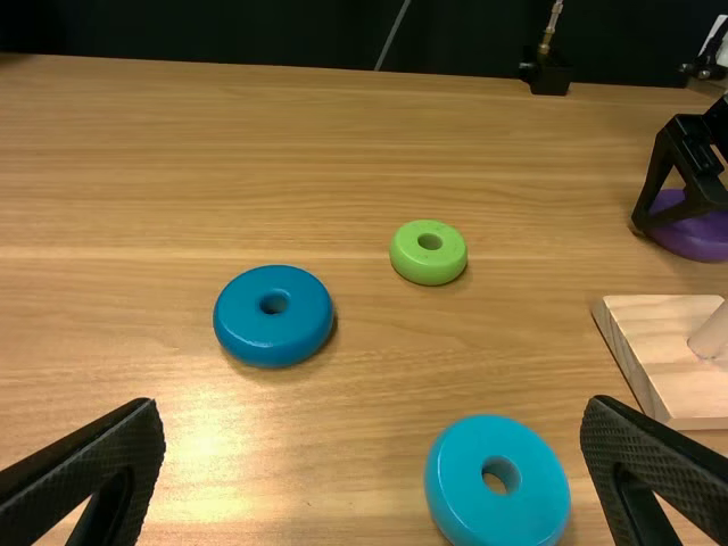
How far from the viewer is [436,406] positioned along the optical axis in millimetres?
232

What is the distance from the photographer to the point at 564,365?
0.844 ft

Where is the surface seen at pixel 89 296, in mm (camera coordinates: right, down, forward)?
(-169, 15, 268)

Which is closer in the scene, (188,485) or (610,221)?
(188,485)

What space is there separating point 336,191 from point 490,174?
145mm

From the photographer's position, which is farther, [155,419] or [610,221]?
[610,221]

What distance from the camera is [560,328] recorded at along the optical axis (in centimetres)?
27.8

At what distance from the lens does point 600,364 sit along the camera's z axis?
0.259 m

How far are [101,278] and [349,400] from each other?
17.8 cm

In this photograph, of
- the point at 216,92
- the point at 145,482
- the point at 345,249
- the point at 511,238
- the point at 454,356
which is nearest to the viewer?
the point at 145,482

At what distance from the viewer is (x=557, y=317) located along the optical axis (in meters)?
0.284

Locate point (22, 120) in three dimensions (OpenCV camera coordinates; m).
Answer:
(-0.326, -0.142, 0.414)

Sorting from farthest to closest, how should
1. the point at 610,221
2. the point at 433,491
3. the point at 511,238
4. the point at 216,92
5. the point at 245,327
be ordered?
the point at 216,92, the point at 610,221, the point at 511,238, the point at 245,327, the point at 433,491

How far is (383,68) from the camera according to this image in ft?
1.929

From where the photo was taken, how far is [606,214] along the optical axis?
372 millimetres

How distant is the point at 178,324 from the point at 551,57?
21.29 inches

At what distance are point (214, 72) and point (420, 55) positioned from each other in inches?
10.36

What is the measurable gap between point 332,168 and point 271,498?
0.899 feet

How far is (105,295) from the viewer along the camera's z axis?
269 mm

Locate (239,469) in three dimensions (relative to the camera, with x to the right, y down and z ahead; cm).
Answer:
(-5.9, 9.0, 20.1)

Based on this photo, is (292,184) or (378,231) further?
(292,184)

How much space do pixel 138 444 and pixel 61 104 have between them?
49.8 cm

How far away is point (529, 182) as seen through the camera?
1.311 feet
